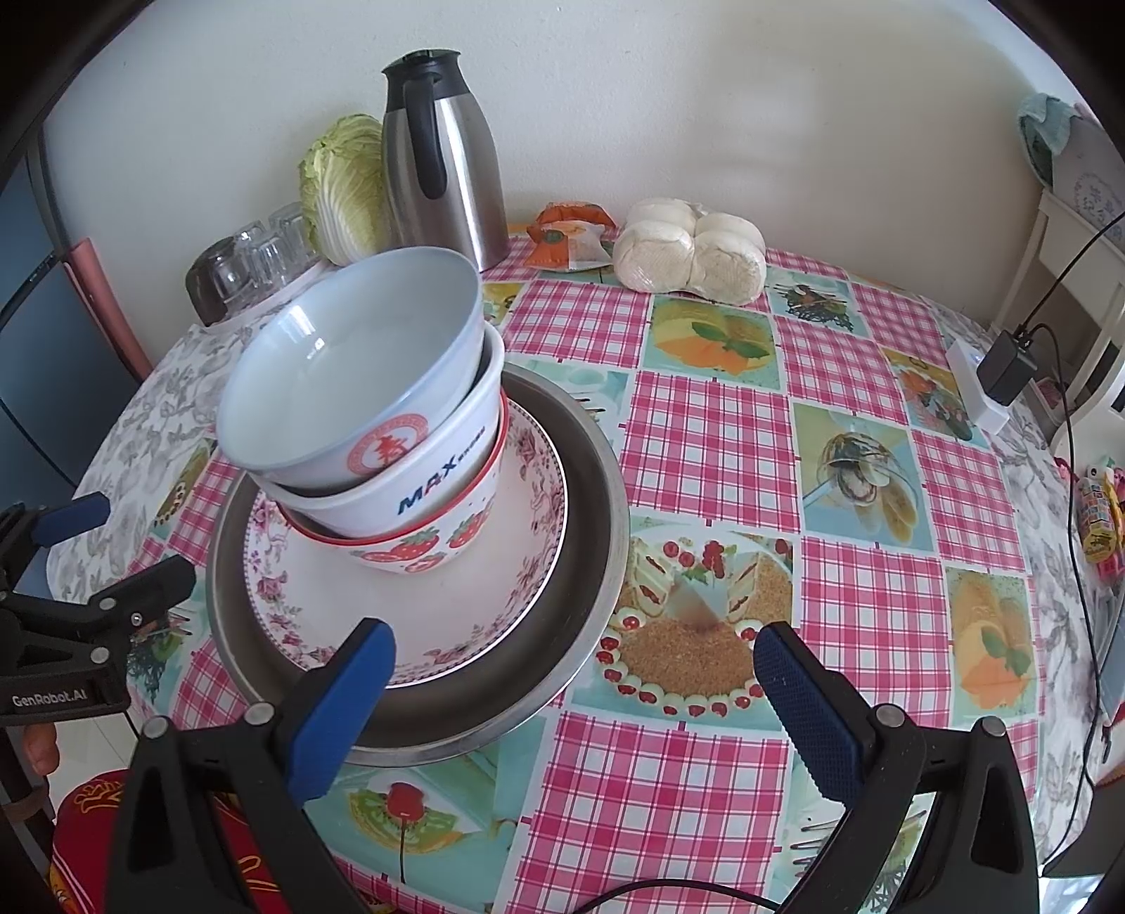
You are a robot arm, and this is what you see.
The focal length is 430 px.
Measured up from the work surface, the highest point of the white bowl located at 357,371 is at 0.154 meters.
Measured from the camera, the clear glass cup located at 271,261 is 0.435 meters away.
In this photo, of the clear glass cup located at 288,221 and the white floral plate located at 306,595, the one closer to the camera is the white floral plate.
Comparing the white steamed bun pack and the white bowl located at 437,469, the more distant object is the white steamed bun pack.
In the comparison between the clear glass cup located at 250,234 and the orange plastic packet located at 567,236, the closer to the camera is the orange plastic packet.
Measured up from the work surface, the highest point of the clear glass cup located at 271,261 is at 0.088 meters.
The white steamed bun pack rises 0.072 meters from the work surface.
